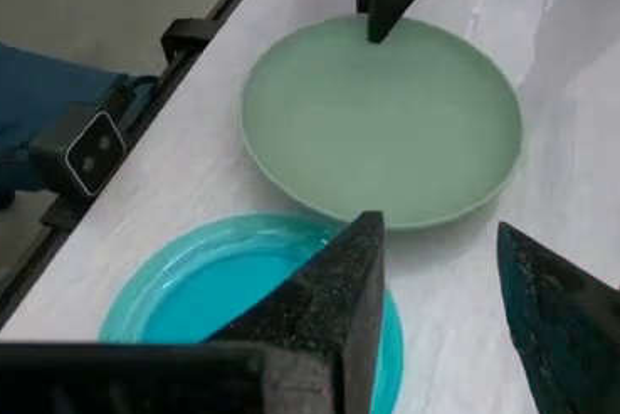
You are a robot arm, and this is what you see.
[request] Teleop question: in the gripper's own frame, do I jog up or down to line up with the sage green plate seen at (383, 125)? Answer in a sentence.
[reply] To aim directly at the sage green plate seen at (383, 125), the end effector must shift, in its own frame, down.
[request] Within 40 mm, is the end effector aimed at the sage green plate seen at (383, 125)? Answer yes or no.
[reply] No.
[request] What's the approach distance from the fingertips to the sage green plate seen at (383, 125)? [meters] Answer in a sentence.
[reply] The axial distance from the jaws to the sage green plate seen at (383, 125) is 0.275 m.
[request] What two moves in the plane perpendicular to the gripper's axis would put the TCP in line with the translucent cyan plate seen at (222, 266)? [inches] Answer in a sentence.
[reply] Aligning the claw with the translucent cyan plate seen at (222, 266) in the end effector's frame takes 4.1 in left and 4.9 in down.
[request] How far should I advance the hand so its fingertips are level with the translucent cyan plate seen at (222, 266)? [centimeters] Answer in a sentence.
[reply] The fingertips would draw even with the translucent cyan plate seen at (222, 266) after a forward move of 17.3 cm.
